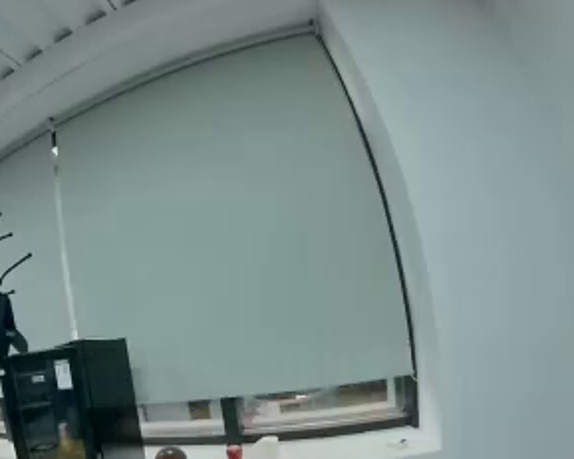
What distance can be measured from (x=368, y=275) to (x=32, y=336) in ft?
6.437

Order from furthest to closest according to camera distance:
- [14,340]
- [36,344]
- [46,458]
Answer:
1. [36,344]
2. [14,340]
3. [46,458]

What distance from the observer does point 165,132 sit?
1.631 metres

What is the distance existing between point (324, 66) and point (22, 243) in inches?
83.06

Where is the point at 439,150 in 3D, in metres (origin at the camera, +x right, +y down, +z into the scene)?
(0.665, -0.359, 1.378)

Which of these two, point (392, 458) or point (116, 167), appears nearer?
point (392, 458)

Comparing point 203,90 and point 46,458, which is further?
point 203,90

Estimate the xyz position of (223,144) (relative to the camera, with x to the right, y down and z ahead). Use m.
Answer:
(-0.310, -0.453, 1.600)

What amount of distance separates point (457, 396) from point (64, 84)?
2649 millimetres

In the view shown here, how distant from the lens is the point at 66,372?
0.740 metres

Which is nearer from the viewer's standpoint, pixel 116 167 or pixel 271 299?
pixel 271 299

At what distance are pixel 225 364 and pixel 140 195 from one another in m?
1.013

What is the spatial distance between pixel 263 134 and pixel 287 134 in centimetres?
11.8

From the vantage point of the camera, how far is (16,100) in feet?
4.892

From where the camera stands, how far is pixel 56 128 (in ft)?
5.531

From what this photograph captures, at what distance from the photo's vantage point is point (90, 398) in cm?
74.9

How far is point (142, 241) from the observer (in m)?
1.468

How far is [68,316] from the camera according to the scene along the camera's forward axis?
4.454ft

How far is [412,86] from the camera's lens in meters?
1.465

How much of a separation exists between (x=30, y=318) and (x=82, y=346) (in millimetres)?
1037

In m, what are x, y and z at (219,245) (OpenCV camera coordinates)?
(-0.322, 0.070, 1.461)

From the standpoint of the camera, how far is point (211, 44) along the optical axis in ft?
5.741

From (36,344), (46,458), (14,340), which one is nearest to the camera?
(46,458)
